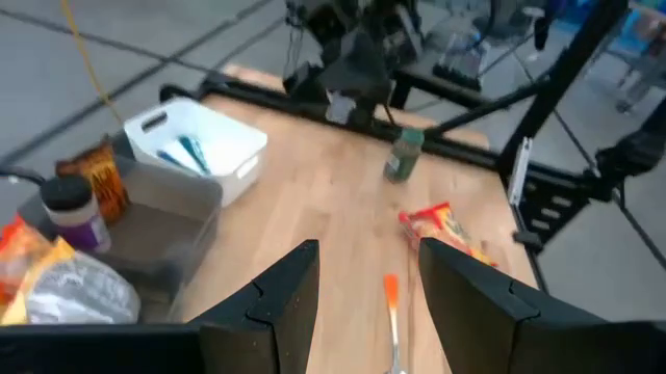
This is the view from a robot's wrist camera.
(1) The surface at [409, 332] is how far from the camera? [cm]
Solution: 45.2
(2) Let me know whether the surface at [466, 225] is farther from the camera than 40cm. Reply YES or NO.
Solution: YES
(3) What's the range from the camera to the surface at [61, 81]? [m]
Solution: 2.113
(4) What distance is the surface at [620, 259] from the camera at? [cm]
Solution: 204.0
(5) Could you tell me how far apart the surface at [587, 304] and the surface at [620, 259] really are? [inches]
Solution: 22.9
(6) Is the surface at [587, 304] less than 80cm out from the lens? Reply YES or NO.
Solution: NO
